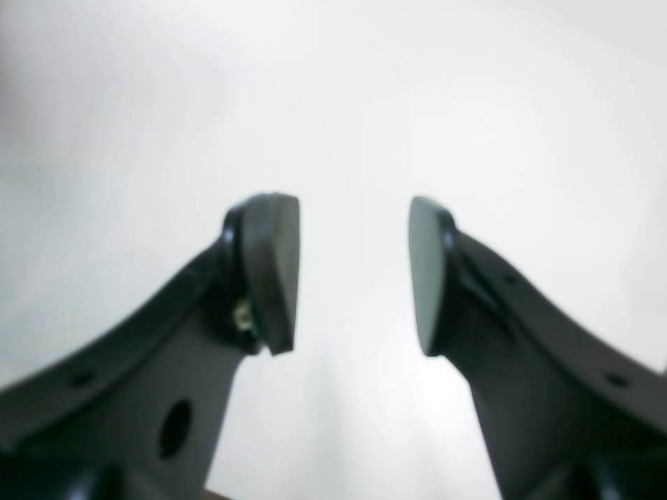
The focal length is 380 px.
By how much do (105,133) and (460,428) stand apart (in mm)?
267

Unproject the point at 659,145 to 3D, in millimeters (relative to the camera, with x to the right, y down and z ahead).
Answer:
(225, -72, 249)

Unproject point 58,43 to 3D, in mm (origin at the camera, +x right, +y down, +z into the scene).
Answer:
(-126, -94, 179)

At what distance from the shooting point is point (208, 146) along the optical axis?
0.196m

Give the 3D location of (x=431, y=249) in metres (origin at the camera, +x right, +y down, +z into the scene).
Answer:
(0.025, 0.000, 0.094)

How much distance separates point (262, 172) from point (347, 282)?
0.077m

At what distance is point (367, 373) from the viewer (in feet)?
0.754

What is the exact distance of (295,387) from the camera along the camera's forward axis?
222 millimetres

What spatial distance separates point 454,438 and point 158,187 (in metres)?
0.235

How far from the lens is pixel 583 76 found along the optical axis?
0.232m

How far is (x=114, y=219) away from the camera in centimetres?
19.2

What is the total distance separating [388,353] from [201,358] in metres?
0.167

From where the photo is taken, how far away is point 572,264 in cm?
24.7

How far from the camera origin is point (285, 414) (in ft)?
0.730

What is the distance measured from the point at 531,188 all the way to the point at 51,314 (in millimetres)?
276

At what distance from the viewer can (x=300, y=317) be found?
217 mm

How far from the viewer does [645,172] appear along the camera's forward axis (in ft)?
0.818

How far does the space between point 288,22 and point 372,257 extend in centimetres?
13.2
